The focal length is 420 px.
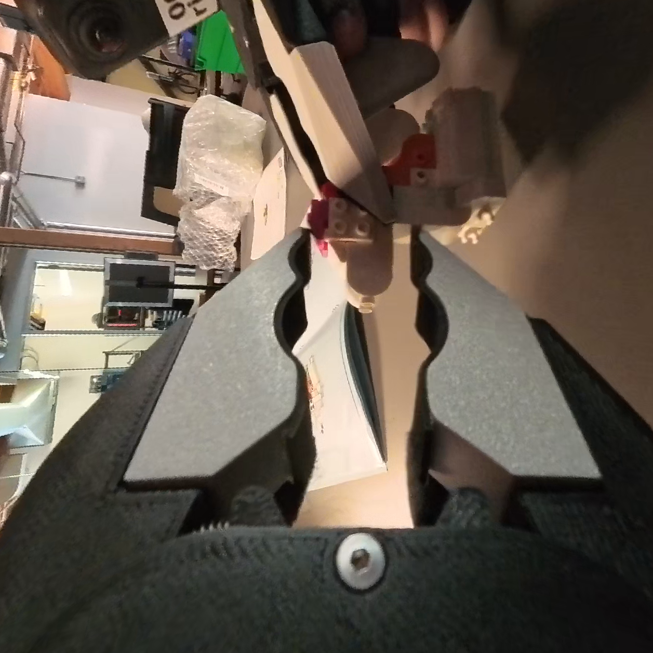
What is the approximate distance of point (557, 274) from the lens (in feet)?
0.480

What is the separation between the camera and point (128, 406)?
0.080 metres

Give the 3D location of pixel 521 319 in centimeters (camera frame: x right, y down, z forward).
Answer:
(4.4, -0.2, 9.1)

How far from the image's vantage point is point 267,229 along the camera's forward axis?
571mm

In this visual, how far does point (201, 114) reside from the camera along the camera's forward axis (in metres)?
0.547

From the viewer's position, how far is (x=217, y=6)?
0.663ft

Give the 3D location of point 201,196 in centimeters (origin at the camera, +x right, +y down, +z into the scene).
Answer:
(-20.4, -22.4, 69.7)

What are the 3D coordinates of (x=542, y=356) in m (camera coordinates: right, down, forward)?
(0.044, 0.005, 0.082)

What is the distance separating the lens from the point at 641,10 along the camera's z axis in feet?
0.365

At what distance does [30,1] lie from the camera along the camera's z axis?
0.158m

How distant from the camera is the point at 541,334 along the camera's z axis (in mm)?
87

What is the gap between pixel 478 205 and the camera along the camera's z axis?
0.464 feet
